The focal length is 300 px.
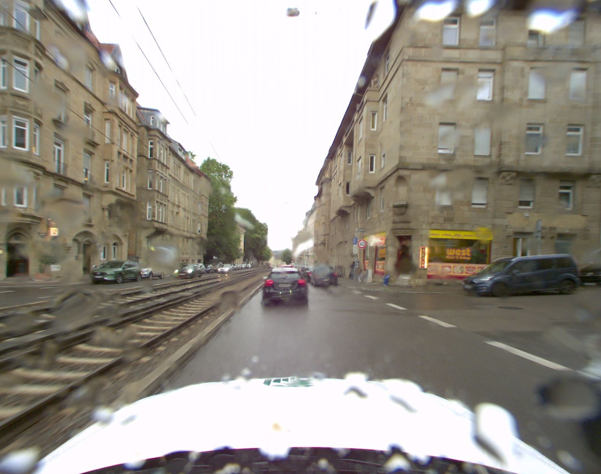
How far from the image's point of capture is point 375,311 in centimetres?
951

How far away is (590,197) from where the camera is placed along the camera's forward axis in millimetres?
19460

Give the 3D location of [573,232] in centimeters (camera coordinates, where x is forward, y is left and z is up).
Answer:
(1935, -1642, 17)

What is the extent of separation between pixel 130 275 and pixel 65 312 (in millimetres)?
14338

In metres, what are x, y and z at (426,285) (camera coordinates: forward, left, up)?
(18.61, -7.57, -2.95)

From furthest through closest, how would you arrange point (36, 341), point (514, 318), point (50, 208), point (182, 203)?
point (182, 203)
point (50, 208)
point (514, 318)
point (36, 341)

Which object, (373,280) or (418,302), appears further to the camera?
(373,280)

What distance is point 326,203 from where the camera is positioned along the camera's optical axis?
5123 cm

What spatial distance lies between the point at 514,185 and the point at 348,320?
16.9 m

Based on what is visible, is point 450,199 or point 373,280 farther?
point 373,280

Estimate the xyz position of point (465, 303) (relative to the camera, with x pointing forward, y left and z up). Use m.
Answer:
(11.43, -6.10, -2.50)

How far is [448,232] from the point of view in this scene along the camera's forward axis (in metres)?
19.0

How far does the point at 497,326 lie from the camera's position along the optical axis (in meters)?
7.32

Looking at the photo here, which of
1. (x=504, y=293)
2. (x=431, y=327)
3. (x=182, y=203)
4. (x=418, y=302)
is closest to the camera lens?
(x=431, y=327)

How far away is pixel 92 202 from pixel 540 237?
1274 inches

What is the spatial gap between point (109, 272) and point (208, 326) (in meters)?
17.2

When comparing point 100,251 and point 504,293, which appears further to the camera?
point 100,251

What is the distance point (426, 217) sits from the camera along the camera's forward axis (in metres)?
18.9

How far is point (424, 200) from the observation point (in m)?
19.0

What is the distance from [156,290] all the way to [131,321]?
870 centimetres

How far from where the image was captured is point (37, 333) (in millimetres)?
5935

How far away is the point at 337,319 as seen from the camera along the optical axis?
8203 mm

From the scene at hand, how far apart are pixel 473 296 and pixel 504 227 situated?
24.4 feet
